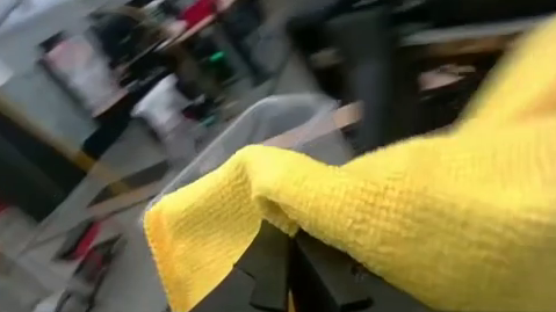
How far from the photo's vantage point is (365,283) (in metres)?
0.07

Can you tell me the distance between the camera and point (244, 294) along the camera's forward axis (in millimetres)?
62

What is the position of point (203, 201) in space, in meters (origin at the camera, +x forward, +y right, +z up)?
(0.106, -0.021, -0.013)

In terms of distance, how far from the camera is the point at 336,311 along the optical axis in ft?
0.20

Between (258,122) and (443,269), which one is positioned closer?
(443,269)

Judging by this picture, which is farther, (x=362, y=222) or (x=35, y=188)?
(x=35, y=188)

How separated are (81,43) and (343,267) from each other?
460.9 centimetres

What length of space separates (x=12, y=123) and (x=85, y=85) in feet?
2.71

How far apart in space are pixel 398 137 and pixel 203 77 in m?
4.46

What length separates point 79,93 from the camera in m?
3.99

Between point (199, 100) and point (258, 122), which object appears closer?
point (258, 122)

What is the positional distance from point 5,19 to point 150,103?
4.62 meters

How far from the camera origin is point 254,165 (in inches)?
3.82

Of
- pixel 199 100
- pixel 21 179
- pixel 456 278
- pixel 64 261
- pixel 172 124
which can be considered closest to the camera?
pixel 456 278

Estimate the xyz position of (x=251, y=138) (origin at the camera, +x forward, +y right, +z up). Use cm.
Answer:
(59.5, -4.3, 2.7)

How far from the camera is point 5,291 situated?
104.44 inches

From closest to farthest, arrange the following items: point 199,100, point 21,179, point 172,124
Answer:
1. point 172,124
2. point 21,179
3. point 199,100

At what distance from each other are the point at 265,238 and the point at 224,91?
4.58 meters

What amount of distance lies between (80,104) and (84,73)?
34.0 cm

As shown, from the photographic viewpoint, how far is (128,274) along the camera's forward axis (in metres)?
2.75

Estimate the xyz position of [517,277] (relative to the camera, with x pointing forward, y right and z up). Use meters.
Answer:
(0.069, 0.043, -0.022)

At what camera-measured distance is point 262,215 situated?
0.316 feet

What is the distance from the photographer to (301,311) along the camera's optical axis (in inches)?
3.41
